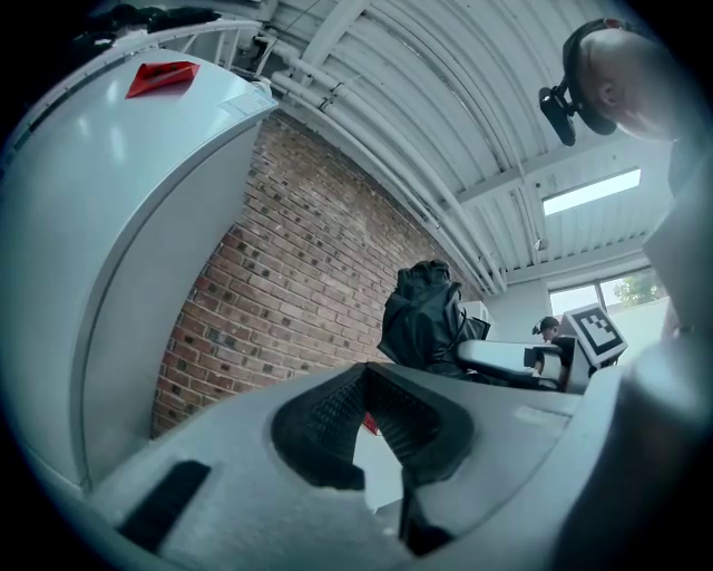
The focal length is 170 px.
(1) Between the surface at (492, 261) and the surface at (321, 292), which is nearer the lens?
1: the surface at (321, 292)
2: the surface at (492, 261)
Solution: 1
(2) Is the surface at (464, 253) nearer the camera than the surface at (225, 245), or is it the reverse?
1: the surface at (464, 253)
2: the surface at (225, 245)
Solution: 2
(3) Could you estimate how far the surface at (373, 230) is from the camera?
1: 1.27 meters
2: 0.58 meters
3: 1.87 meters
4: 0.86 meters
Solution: 1
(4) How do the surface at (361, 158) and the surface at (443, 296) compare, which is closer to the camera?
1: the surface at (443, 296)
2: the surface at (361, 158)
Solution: 1
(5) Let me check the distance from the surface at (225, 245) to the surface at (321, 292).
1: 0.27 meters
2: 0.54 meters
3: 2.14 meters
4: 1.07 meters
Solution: 2
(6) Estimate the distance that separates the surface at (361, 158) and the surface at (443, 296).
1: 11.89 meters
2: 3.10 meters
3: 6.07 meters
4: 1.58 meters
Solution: 4
